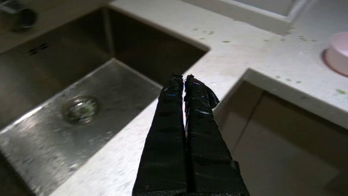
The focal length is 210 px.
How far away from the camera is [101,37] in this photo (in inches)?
28.46

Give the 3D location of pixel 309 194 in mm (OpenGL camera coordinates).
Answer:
(371, -265, -606)

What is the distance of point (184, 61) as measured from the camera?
0.61 metres

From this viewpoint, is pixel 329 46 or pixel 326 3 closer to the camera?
pixel 329 46

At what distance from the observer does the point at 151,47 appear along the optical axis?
65.6 cm

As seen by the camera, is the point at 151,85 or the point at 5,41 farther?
the point at 151,85

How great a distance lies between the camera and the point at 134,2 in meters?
0.66

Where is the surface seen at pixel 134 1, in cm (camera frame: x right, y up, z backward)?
(-12.5, 30.0, -66.5)

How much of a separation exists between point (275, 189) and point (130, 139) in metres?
0.55

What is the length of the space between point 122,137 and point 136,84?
401 mm

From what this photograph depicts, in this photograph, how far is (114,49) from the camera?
0.78 meters

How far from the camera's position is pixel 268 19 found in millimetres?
575

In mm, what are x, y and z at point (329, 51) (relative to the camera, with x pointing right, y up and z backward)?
(346, 103, -498)

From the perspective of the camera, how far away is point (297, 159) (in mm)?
556

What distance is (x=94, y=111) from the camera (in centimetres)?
65.4

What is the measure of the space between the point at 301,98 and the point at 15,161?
703 millimetres

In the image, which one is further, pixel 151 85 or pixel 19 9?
pixel 151 85

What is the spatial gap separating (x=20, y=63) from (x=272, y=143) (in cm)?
70.3

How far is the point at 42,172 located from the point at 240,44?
0.60m

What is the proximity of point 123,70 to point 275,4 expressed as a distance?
50.3 centimetres

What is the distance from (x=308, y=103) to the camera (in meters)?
0.45
